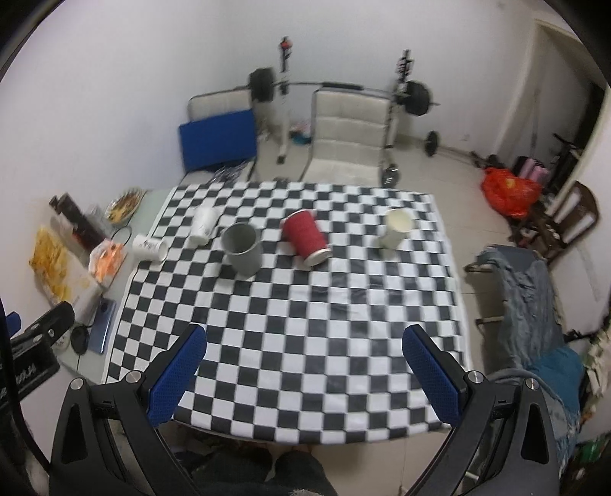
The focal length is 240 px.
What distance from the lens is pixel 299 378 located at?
17.00 inches

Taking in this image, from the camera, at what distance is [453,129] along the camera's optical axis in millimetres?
2009

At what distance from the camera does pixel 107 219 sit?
2.141 feet

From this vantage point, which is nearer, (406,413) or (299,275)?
(406,413)

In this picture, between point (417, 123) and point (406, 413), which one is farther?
point (417, 123)

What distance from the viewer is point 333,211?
66.7 centimetres

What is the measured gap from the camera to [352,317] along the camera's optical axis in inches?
19.73

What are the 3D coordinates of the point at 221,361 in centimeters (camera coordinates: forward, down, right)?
(44.6, 21.6, -17.4)

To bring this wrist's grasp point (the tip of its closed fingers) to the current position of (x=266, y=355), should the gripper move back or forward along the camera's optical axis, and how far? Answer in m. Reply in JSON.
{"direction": "forward", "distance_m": 0.328}

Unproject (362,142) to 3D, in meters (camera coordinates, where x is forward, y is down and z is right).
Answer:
(1.182, -0.655, 0.330)

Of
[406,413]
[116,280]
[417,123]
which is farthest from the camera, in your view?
[417,123]

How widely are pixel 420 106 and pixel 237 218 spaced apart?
186.5 centimetres

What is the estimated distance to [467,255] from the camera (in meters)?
1.473

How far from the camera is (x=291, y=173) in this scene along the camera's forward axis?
6.263 feet

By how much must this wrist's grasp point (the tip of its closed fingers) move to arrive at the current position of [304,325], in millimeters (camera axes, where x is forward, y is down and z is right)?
(364, 106, 1)

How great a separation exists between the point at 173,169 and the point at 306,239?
3.579 feet

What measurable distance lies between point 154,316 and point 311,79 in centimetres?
227.7

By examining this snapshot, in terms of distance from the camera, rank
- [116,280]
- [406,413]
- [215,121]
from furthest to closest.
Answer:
[215,121] > [116,280] > [406,413]

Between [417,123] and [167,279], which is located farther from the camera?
[417,123]

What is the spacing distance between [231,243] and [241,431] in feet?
1.342

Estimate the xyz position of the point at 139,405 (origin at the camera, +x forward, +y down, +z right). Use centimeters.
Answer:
(5.1, 4.7, -5.3)

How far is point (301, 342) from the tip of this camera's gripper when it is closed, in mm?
371

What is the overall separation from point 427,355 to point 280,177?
1941mm

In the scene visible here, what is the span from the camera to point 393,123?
187.1 cm

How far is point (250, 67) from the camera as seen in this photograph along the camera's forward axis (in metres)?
1.619

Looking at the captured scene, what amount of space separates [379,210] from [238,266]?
43.6 cm

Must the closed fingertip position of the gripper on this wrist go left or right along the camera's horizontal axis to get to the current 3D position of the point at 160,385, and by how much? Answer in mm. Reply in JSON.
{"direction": "left", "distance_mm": 53}
